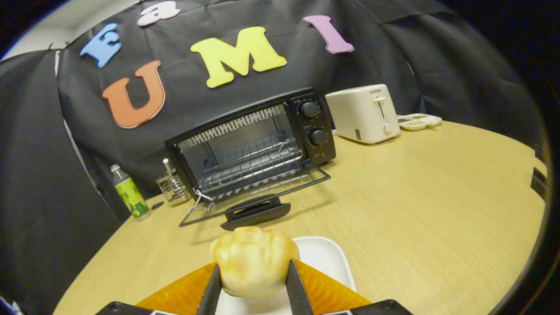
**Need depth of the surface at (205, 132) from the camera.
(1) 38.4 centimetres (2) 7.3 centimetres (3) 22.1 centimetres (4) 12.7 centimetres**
(1) 38.4 centimetres

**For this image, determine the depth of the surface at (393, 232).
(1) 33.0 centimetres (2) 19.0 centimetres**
(2) 19.0 centimetres

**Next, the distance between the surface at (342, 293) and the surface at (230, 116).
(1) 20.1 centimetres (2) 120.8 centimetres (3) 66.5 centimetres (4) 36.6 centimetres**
(4) 36.6 centimetres

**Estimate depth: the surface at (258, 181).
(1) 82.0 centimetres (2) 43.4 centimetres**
(2) 43.4 centimetres

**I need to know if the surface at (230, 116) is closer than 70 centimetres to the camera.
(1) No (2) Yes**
(2) Yes

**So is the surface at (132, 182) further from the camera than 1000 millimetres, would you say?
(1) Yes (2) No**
(2) No

